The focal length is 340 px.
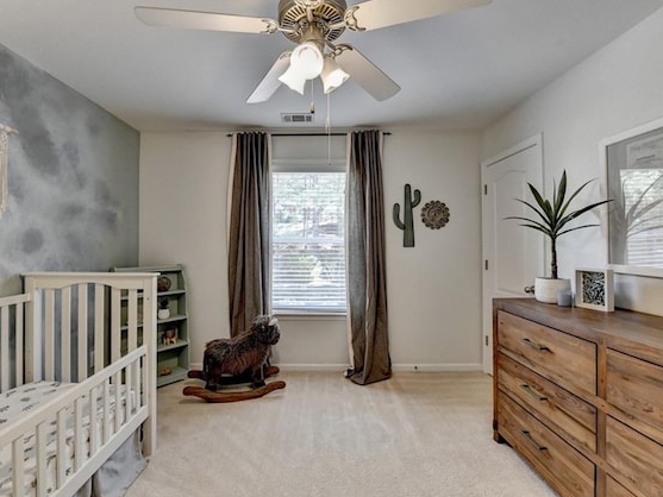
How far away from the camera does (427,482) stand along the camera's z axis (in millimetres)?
1793

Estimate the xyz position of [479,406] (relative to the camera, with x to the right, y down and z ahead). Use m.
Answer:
(1.11, 1.19, 2.62)

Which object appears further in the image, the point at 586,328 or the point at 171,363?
the point at 171,363

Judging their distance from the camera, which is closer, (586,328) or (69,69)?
(586,328)

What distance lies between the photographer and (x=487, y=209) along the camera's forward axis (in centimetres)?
324

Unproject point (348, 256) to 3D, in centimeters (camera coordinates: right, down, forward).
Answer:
(15, 7, 323)

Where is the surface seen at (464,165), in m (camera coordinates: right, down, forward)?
(1.29, -0.80, 3.36)

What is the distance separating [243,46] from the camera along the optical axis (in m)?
1.91

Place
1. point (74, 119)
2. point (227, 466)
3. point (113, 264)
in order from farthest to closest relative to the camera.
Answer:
1. point (113, 264)
2. point (74, 119)
3. point (227, 466)

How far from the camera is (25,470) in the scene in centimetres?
125

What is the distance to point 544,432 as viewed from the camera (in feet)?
5.69

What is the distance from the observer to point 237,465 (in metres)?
1.91

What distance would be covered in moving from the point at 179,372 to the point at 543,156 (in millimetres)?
3477

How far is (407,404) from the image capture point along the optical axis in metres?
2.64

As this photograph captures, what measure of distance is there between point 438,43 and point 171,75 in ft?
5.42

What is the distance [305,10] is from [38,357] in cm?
242

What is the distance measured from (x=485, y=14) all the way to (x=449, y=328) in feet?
8.47

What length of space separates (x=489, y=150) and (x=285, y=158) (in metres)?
1.92

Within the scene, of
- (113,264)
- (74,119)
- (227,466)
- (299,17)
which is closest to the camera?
(299,17)

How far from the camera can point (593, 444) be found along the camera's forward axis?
4.75 feet

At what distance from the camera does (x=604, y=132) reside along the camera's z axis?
195 cm

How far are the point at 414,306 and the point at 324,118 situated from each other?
1.94 meters

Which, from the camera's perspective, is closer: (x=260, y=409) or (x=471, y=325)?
(x=260, y=409)
